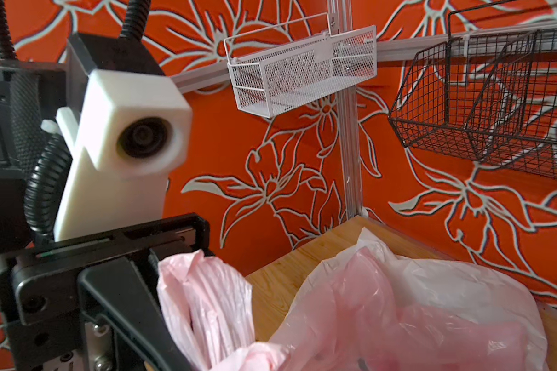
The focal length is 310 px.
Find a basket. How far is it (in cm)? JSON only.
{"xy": [308, 62], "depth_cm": 52.7}
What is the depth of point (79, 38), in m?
0.119
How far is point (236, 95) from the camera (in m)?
0.612
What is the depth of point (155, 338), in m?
0.117
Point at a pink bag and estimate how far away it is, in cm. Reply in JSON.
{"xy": [406, 348], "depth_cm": 47.2}
